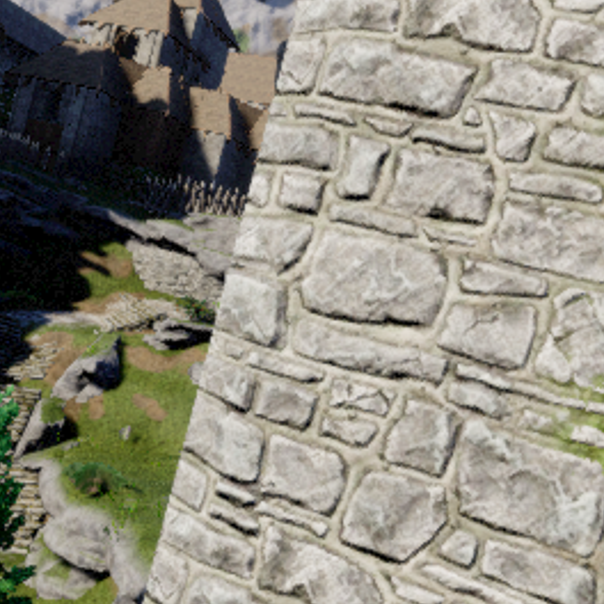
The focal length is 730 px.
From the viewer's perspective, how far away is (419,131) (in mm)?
4572

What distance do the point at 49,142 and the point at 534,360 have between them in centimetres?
4607

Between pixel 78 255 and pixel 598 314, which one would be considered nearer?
pixel 598 314

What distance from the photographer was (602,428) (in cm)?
409

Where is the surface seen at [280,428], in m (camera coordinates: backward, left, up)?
(-4.73, 0.14, -0.83)

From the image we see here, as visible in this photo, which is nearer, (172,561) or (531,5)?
(531,5)

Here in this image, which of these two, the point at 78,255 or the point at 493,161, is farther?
the point at 78,255

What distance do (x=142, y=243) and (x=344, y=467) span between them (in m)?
37.2

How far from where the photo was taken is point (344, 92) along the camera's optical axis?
4761mm

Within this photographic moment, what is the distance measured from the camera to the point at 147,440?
27.8m

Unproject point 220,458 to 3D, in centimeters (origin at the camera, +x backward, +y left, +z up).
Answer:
(-487, 54, -105)

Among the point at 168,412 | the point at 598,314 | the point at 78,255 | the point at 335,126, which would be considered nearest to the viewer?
the point at 598,314

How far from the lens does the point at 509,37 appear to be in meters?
4.44

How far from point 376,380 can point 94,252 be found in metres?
37.3

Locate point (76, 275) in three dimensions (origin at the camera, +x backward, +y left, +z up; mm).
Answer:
(-38896, 11890, 1356)

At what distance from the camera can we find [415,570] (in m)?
4.37

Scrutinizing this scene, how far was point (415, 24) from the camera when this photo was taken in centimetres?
464

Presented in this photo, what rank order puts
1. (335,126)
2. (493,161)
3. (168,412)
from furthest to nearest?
(168,412) > (335,126) > (493,161)

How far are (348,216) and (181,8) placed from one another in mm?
54080

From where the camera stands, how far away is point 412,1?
4655 millimetres

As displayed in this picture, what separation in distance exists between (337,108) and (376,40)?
490 mm

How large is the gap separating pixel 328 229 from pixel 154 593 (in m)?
2.80

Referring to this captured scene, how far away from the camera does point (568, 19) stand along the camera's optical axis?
4331 mm
